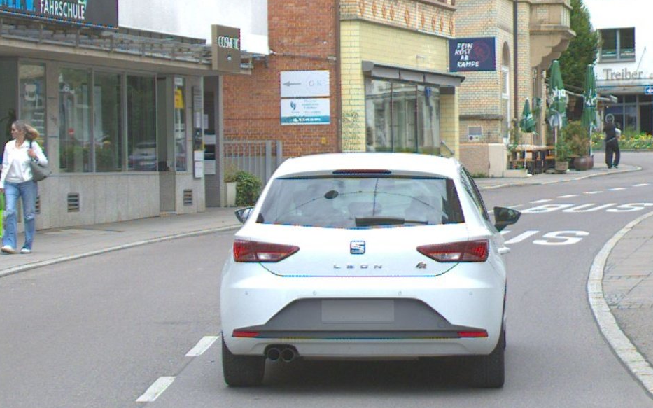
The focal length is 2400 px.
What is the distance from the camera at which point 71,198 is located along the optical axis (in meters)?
38.0

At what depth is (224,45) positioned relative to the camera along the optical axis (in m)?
42.4

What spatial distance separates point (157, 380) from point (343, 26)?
4132cm

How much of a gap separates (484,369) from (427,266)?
0.89 metres

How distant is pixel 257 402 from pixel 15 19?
20108 millimetres

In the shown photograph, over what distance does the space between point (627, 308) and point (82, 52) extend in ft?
53.6

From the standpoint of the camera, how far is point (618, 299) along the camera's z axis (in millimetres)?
22702

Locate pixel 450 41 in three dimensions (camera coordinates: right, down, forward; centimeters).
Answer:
(324, -421, 6262)

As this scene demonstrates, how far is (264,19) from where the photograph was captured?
48.0 m

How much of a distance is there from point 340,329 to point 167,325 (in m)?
6.41

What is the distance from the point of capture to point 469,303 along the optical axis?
44.8 feet

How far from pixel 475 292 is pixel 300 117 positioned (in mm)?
43229

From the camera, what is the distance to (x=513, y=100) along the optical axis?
235 feet

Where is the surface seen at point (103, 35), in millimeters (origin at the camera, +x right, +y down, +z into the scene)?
(-3378, -2537, 36440)

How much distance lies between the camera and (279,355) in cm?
1381

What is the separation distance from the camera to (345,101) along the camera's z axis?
5650 centimetres

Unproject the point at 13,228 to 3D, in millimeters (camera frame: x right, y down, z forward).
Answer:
(-4090, 317, 31576)

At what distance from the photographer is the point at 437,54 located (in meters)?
61.3
